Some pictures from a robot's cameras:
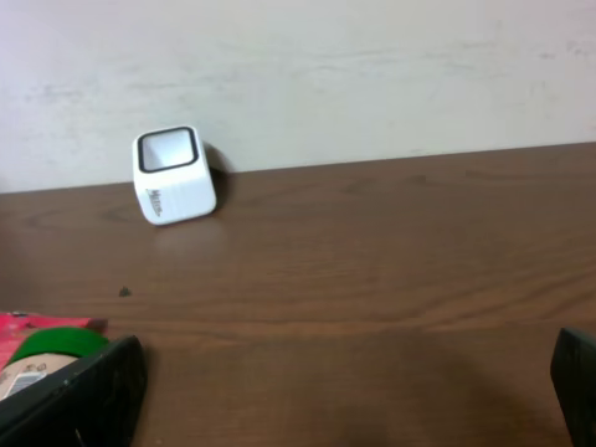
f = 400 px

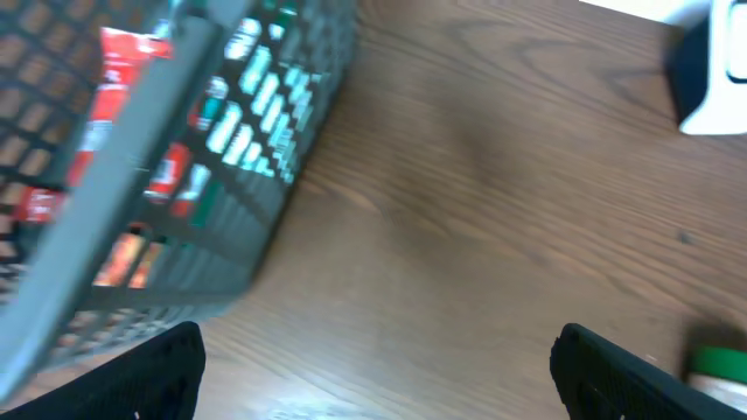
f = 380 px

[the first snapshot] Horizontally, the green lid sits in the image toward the left.
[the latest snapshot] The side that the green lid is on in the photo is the right.
